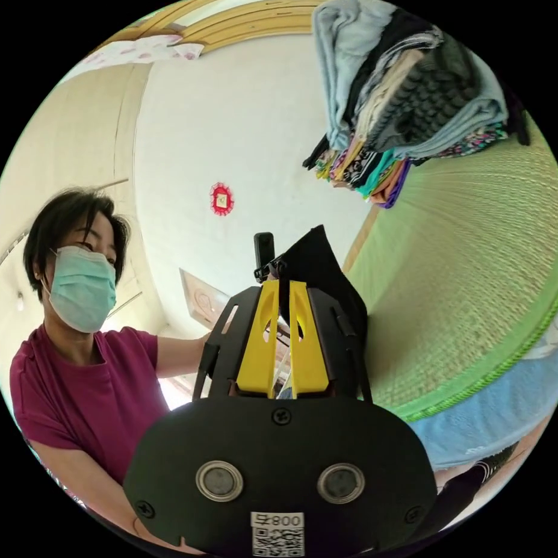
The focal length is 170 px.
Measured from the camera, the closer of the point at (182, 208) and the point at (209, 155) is the point at (209, 155).
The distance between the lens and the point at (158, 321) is twelve feet.
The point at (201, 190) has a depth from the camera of four feet.
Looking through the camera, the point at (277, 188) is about four feet away.
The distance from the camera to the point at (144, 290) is ten feet.
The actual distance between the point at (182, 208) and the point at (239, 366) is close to six feet.
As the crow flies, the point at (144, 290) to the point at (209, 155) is ten feet.
